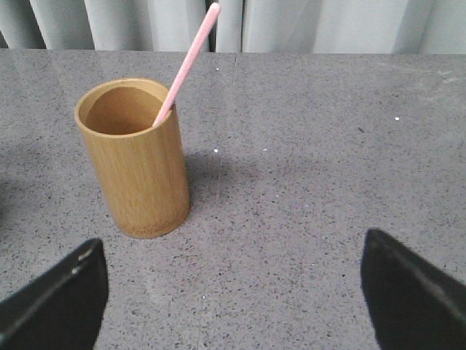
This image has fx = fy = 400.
Measured end to end, the cup at (x=137, y=157) is approximately 6 inches.
The cup at (x=137, y=157) measures 3 inches across.
Between the cup at (x=137, y=157) and the pale pink chopstick, the one more in the foreground is the pale pink chopstick.
